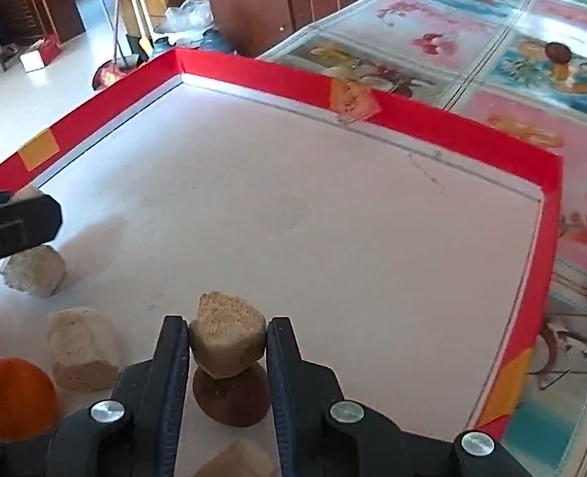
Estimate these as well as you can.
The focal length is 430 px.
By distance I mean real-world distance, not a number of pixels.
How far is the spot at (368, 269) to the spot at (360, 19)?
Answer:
286 millimeters
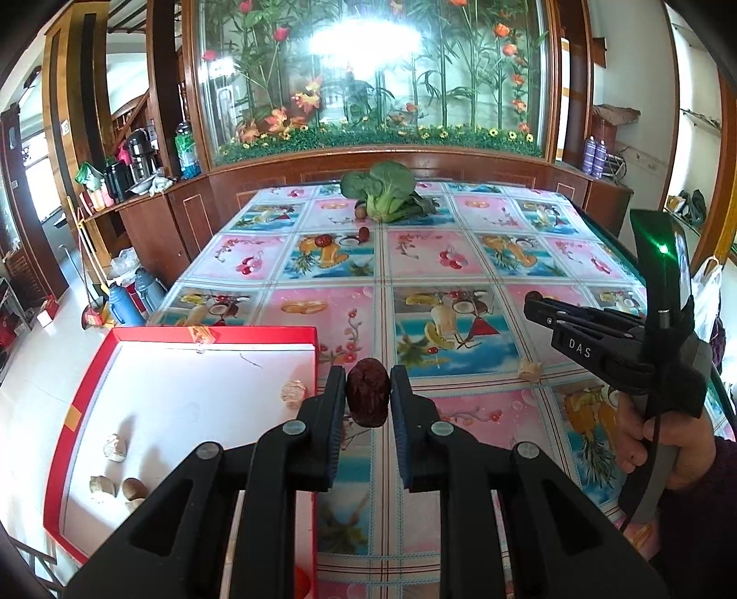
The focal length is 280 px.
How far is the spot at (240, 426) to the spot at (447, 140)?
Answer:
1386 millimeters
